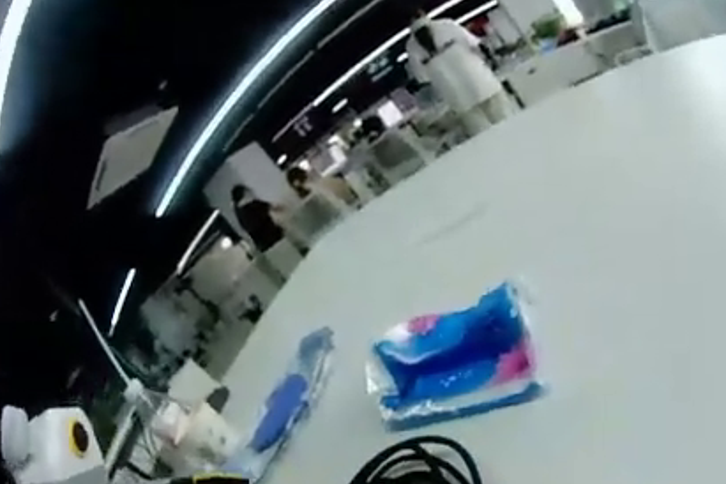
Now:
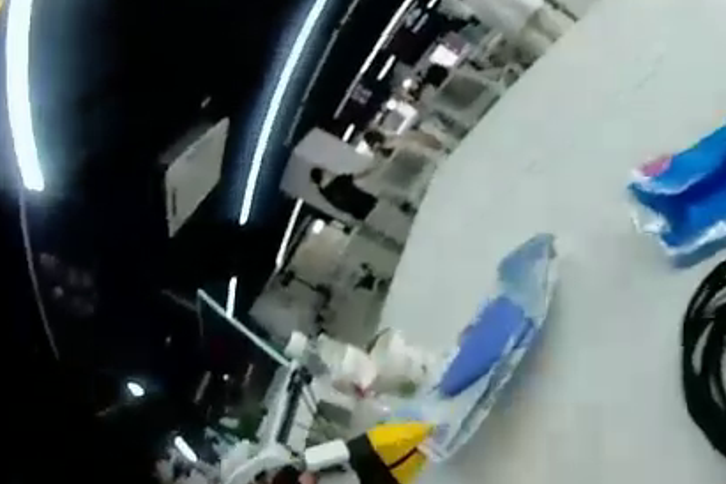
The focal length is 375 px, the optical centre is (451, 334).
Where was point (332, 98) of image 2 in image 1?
[278, 120]
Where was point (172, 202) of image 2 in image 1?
[100, 174]
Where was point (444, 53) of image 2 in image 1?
[391, 110]
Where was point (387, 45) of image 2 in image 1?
[344, 86]
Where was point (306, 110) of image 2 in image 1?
[254, 120]
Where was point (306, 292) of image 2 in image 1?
[195, 305]
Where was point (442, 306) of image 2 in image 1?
[265, 380]
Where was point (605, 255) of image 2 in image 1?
[360, 391]
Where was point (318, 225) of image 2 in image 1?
[226, 241]
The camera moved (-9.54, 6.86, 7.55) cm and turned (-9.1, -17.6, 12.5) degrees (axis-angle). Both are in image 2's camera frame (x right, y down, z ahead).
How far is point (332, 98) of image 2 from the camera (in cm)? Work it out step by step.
In image 1: (278, 120)
Lens distortion: too large to triangulate
Depth ≈ 424.5 cm
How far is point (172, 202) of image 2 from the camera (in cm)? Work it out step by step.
In image 1: (100, 174)
Lens distortion: too large to triangulate
Depth ≈ 235.3 cm
